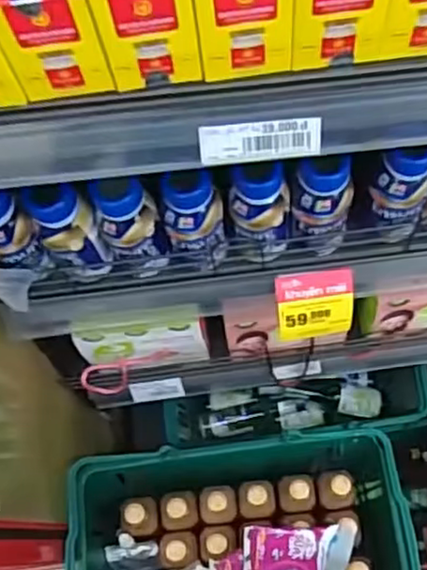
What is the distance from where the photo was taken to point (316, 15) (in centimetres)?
38.2

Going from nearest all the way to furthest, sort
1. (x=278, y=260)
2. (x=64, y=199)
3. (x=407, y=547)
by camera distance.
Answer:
(x=64, y=199), (x=278, y=260), (x=407, y=547)

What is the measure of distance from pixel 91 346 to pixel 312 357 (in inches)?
12.54

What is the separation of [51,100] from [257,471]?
68.0cm

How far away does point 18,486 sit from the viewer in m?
0.73

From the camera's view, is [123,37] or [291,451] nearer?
[123,37]

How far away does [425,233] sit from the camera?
659 millimetres

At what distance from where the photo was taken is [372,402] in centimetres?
124.2

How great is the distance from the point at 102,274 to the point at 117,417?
69.3 centimetres

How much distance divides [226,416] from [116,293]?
595 millimetres

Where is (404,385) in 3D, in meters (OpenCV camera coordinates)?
(0.342, 0.180, 1.138)

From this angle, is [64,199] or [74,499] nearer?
[64,199]

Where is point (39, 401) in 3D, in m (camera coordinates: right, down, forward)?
(-0.219, 0.148, 0.823)

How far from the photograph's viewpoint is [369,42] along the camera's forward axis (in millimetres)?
403

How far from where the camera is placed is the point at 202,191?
57.3 centimetres

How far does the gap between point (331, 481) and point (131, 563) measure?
1.067 ft

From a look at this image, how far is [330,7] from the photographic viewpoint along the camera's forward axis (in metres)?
0.38

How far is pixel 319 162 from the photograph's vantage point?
1.863 feet

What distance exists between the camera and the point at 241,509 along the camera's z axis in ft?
3.06

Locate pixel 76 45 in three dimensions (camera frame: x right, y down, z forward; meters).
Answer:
(-0.076, -0.133, 0.389)

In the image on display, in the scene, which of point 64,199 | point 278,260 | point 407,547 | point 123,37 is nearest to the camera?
point 123,37

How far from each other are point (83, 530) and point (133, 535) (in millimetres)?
89

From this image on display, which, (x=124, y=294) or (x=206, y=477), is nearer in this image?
(x=124, y=294)
